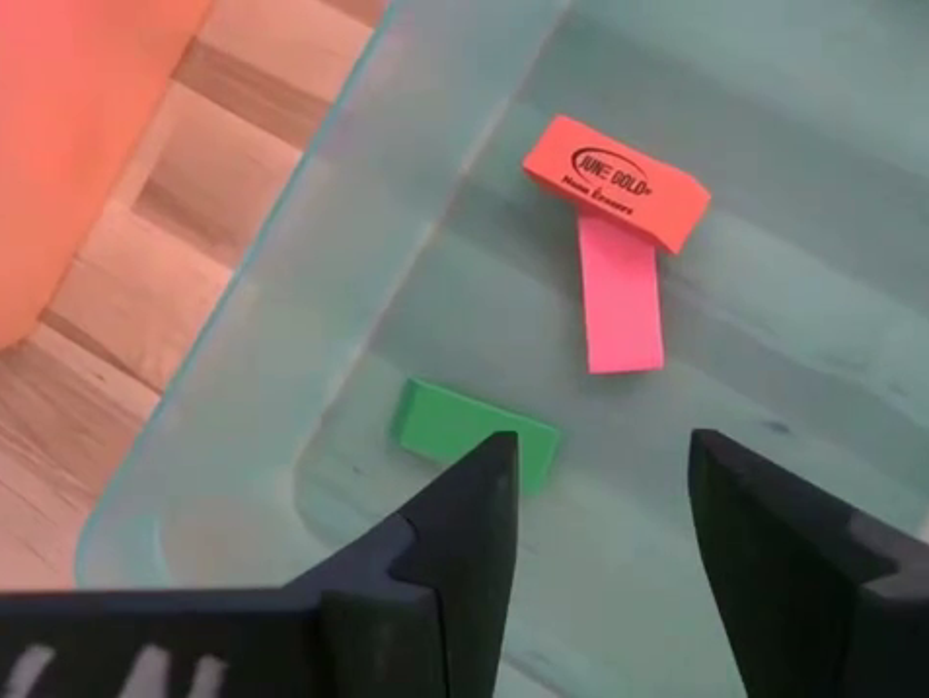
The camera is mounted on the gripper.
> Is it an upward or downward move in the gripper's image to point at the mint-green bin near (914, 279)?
Up
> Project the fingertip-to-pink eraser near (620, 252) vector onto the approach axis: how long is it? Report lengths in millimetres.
82 mm
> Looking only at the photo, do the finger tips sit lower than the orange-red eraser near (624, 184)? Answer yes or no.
Yes
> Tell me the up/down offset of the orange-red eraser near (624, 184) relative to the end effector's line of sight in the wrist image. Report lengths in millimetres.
Up: 37 mm
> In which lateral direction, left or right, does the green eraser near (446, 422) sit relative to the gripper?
Left
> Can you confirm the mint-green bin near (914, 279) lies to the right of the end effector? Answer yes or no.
Yes
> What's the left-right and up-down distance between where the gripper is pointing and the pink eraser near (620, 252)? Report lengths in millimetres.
Right: 9 mm / up: 18 mm
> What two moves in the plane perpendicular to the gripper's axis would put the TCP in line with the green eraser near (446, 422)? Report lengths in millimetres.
Left: 41 mm / down: 29 mm
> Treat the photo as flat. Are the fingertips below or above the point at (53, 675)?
Above
